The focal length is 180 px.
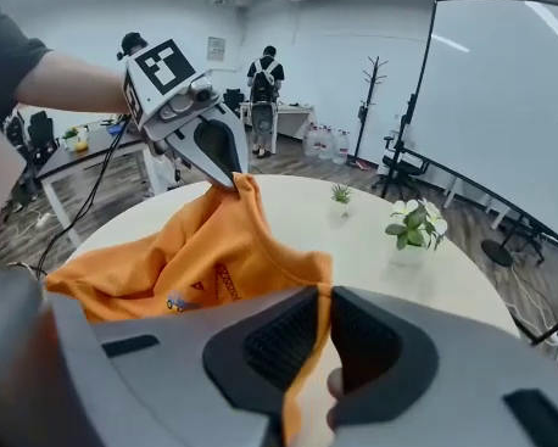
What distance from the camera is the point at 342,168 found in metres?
2.614

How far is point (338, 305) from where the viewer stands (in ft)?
0.324

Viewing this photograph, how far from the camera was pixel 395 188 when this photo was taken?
81.78 inches

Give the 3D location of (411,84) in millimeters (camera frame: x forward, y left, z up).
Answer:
(1603, -1701, 1891)

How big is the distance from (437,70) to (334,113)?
8.181 ft

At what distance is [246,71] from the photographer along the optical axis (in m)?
3.701

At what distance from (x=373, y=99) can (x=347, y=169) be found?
119.0 centimetres

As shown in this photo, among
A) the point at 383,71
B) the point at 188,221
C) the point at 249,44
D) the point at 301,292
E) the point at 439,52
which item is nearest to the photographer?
the point at 301,292

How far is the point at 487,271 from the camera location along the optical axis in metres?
0.965

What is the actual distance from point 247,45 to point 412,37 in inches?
148.83

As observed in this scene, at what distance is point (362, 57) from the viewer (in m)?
1.887

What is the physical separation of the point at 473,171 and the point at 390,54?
2515 millimetres

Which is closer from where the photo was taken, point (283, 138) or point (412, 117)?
point (412, 117)

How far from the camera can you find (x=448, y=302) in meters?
0.246

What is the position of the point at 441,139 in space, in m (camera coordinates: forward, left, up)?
(0.593, -0.769, 0.399)

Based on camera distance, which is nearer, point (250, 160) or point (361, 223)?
point (361, 223)

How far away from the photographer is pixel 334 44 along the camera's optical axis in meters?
2.076

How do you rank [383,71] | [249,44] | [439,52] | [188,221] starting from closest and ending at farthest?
1. [188,221]
2. [439,52]
3. [383,71]
4. [249,44]

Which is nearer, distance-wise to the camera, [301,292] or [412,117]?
[301,292]

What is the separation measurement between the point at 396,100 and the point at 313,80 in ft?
5.193

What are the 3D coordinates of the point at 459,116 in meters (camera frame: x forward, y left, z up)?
(0.466, -0.784, 0.472)

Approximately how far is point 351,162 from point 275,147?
4.649 ft

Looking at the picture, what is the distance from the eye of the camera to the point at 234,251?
7.57 inches
